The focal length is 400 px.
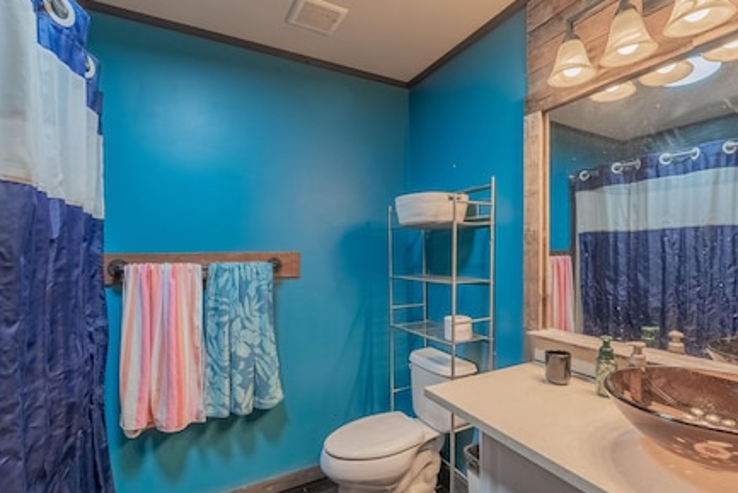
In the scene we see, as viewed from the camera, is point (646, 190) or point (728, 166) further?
point (646, 190)

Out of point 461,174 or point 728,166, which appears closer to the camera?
point 728,166

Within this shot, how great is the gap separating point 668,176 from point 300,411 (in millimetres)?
1984

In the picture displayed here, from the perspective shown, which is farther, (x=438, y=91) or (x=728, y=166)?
(x=438, y=91)

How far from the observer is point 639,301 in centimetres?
120

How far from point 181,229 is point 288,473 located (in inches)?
53.2

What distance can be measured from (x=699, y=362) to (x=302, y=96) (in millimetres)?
2063

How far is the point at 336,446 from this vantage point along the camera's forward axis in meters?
1.69

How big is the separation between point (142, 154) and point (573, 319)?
195cm

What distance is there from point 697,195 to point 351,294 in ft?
5.50

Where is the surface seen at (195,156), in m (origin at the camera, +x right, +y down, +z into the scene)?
(-0.79, -0.42, 2.00)

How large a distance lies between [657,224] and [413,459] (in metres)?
1.37

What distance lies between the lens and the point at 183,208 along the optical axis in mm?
1981

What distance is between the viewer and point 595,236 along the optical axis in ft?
4.45

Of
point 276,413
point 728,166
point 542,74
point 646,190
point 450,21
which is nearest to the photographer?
point 728,166

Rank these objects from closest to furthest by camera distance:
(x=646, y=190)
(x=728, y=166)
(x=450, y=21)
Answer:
(x=728, y=166), (x=646, y=190), (x=450, y=21)

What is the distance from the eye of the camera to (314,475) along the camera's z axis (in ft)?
7.09

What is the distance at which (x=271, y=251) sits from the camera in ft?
7.00

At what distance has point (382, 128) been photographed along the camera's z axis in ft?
7.87

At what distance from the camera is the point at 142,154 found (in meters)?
1.92

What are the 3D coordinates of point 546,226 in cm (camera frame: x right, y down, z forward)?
(71, -8, 151)

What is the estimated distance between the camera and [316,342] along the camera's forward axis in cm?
222

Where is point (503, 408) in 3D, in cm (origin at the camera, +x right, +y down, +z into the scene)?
(38, 45, 105)
